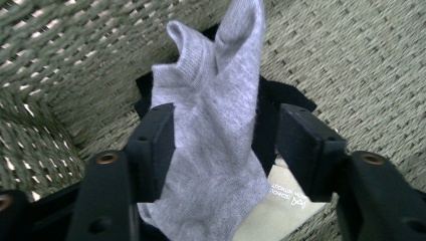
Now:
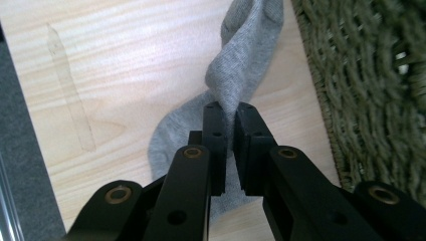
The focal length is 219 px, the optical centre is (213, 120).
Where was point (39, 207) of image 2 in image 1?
out of view
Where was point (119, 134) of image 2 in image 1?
out of view
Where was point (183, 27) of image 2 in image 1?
out of view
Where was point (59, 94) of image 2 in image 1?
out of view
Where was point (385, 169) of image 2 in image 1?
out of view
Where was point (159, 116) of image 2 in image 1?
out of view
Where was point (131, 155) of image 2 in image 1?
out of view
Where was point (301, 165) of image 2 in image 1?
on the gripper
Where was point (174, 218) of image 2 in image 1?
on the gripper
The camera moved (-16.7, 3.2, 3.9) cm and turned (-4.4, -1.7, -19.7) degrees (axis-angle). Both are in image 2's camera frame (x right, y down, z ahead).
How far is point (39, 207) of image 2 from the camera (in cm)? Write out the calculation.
In image 1: out of view, so can't triangulate
Depth by eye ~ 77.5 cm
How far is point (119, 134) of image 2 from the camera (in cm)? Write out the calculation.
In image 1: out of view, so can't triangulate
Depth by eye ~ 14.6 cm
